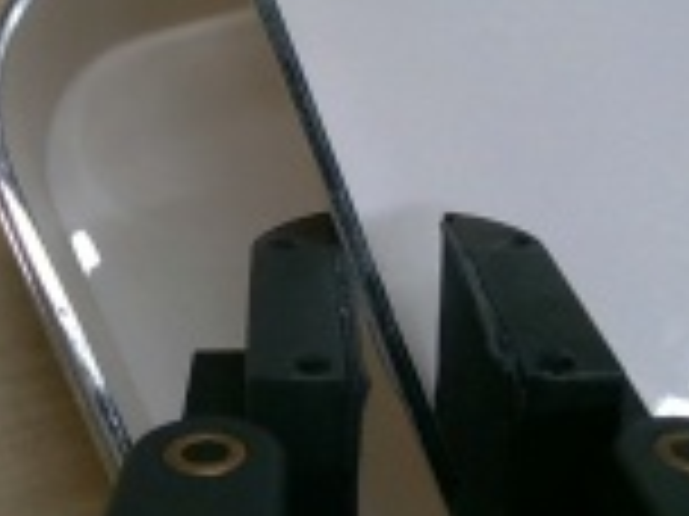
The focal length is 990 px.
How far does the camera sit from the point at (623, 11)? Say it as you would aloud.
Answer: Thirteen centimetres
Range to the point at (496, 269)? Say it as you would aloud.
Answer: Nine centimetres
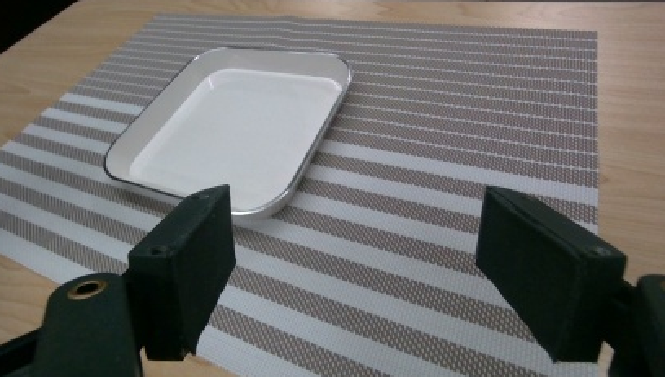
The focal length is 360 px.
How far does the camera sit from the point at (427, 327)? Say it as you would aloud.
Answer: Sixteen centimetres
Range to the point at (349, 328)? Say it as you would aloud.
Answer: Seventeen centimetres
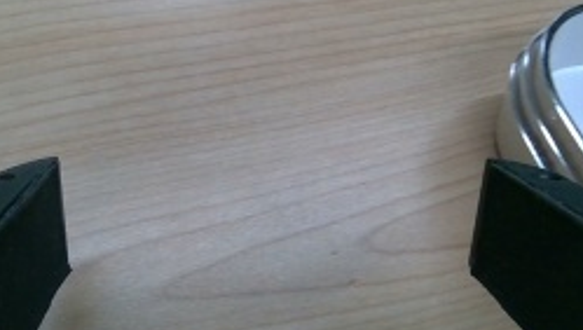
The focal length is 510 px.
How far does the camera sit from the point at (265, 310)? Say it as you would aloud.
Answer: Twelve centimetres
Range to the point at (410, 188)? Say it as you would aloud.
Answer: Fourteen centimetres
